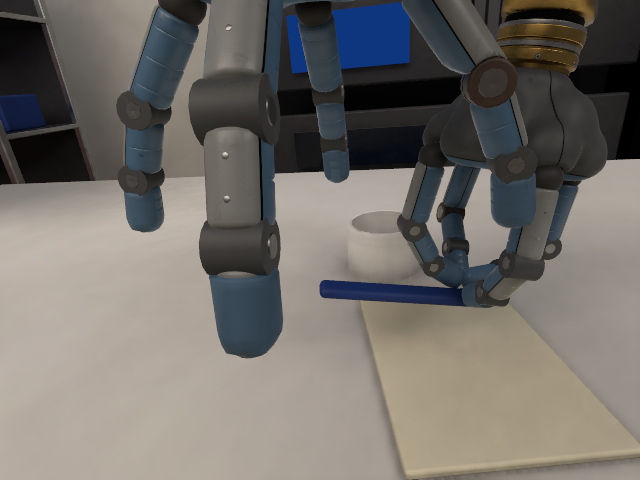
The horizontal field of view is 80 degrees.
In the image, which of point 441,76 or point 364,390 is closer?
point 364,390

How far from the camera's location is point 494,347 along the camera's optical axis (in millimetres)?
350

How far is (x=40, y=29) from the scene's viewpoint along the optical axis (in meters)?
1.940

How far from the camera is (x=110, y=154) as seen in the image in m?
2.827

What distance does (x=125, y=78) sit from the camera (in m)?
2.580

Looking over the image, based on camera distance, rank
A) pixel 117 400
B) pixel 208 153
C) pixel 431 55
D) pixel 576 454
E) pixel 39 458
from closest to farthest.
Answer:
pixel 208 153
pixel 576 454
pixel 39 458
pixel 117 400
pixel 431 55

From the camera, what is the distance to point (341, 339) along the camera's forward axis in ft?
1.279

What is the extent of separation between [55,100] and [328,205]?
2.059 metres

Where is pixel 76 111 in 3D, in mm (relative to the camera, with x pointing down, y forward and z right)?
(-697, 2063, -1321)

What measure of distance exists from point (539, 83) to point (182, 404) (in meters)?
0.371

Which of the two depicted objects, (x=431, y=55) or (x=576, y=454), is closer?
(x=576, y=454)

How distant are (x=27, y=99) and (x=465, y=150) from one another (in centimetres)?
230.6

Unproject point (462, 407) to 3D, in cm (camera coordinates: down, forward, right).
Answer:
(12.8, 29.1, 10.9)

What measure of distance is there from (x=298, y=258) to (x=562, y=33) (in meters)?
0.412

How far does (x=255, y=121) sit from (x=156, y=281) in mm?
495

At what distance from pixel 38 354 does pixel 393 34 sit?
5.009ft

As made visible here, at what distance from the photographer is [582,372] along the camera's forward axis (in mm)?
323

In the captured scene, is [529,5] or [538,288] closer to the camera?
[529,5]

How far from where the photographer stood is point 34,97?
1903 mm

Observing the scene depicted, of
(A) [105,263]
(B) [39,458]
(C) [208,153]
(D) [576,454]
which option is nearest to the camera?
(C) [208,153]

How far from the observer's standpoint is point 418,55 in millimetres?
1511

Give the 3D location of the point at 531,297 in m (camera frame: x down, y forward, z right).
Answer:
(0.065, 0.432, 0.240)

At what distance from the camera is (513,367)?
0.325 meters
